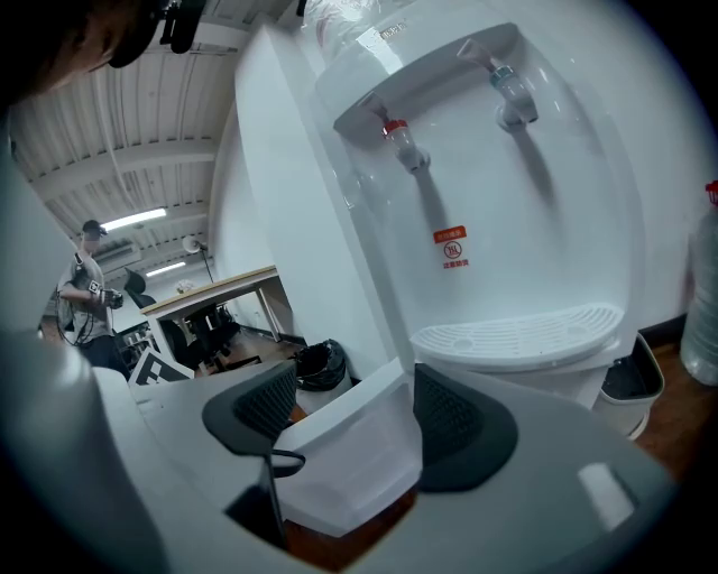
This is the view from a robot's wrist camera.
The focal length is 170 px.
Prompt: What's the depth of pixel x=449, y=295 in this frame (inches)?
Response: Estimated at 7.1in.

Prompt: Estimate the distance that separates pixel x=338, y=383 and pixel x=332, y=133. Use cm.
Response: Looks like 62.2cm.

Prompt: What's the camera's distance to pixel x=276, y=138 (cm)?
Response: The depth is 51.1cm.

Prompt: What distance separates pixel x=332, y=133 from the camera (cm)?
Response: About 16.9cm from the camera.

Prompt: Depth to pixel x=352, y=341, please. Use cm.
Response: It's about 57.0cm away.

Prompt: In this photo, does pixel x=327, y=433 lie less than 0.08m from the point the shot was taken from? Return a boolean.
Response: false

